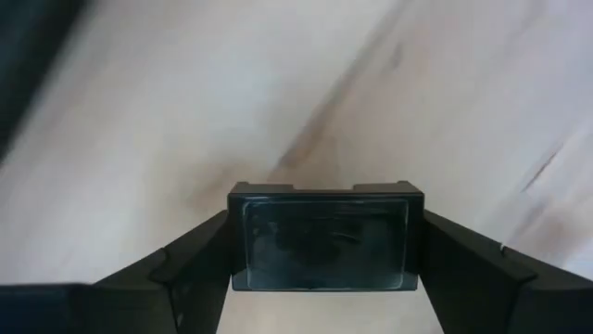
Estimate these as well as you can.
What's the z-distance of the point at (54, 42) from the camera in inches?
4.4 in.
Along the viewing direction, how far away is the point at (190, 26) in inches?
4.5 in.
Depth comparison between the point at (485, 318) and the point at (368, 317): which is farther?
The point at (368, 317).
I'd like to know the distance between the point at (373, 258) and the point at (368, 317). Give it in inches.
2.2 in.
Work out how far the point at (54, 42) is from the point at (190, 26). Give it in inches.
2.0 in.
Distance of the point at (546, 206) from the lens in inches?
5.0 in.
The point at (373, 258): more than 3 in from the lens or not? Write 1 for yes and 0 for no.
1
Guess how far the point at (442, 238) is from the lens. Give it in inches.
3.3 in.
